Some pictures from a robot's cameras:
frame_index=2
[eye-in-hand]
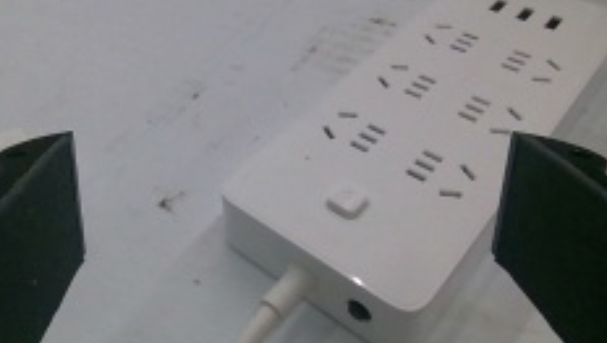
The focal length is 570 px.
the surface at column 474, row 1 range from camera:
307 mm.
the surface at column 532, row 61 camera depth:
271 mm.
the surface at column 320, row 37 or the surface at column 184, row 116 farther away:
The surface at column 320, row 37.
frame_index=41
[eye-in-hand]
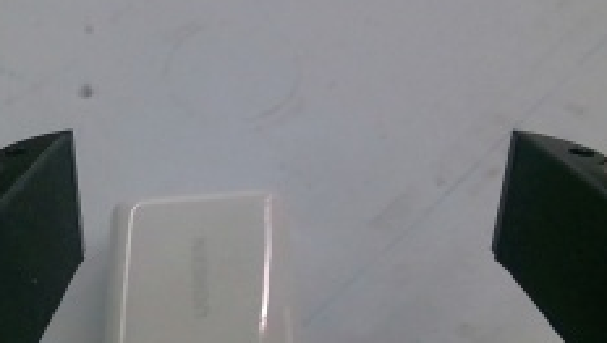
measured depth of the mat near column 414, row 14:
234 mm.
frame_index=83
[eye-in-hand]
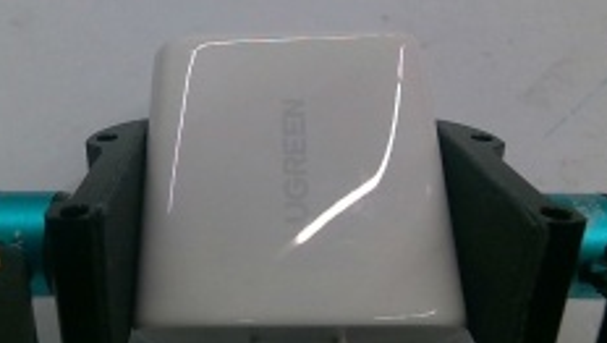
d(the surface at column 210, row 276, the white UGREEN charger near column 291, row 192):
17 mm.
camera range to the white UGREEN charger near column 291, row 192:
83 mm.
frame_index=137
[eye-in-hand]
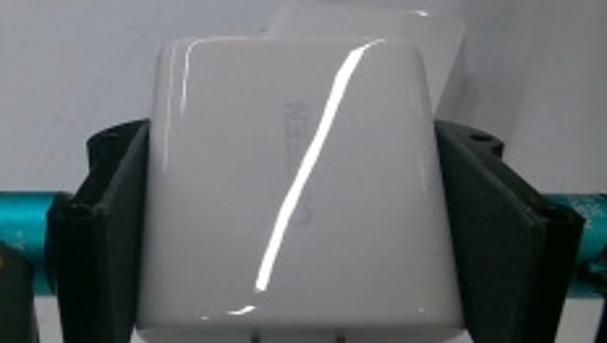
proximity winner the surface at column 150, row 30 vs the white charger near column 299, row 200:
The white charger near column 299, row 200.
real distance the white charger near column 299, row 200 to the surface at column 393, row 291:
20 mm.
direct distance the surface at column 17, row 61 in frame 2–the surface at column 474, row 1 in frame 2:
262 mm.
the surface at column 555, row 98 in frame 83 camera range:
126 mm.
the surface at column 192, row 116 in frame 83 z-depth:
87 mm.
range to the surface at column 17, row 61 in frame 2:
322 mm.
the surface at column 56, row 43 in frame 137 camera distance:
342 mm.
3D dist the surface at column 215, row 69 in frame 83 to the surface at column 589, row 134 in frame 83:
79 mm.
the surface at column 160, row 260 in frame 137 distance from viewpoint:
87 mm.
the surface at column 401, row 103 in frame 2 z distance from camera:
250 mm.
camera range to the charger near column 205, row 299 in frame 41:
134 mm.
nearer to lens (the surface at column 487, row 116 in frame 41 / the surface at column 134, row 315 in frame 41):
The surface at column 134, row 315 in frame 41.
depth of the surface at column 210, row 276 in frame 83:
78 mm.
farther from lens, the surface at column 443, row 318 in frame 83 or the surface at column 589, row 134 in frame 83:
The surface at column 589, row 134 in frame 83.
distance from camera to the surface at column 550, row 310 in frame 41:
98 mm.
